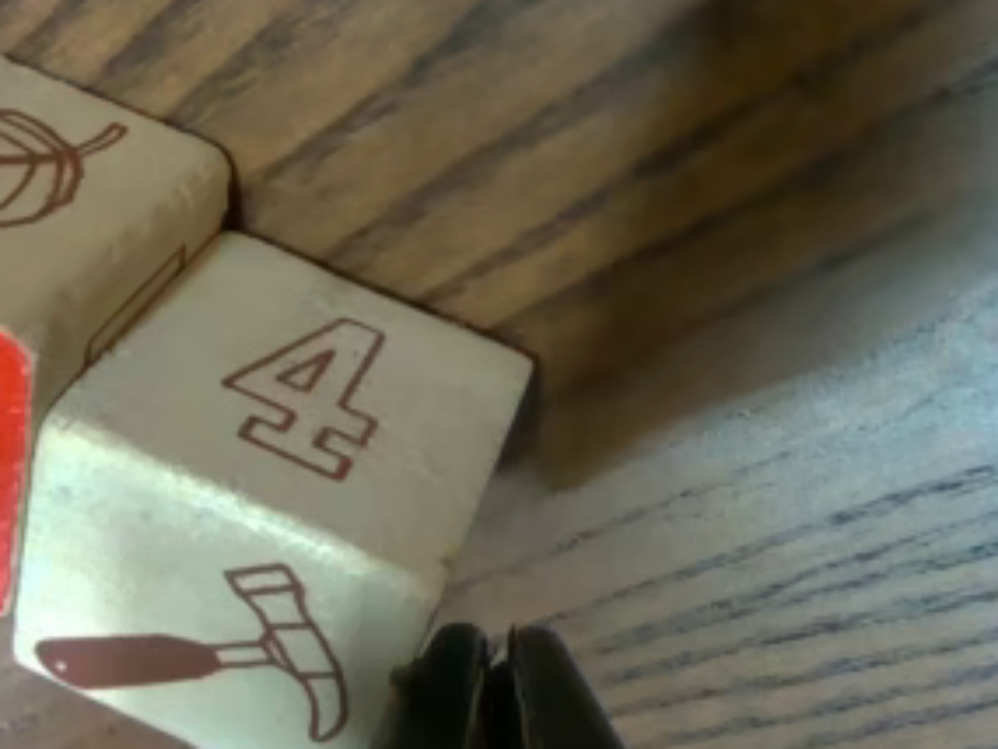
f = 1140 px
Rotate the picture 90 degrees clockwise: which edge, bottom or top, is the hammer block at (271, 446) now closer to?
Top
Suppose the image is cut down the middle and the two halves trade places. Would the hammer block at (271, 446) then sit in the right-hand half?
Yes
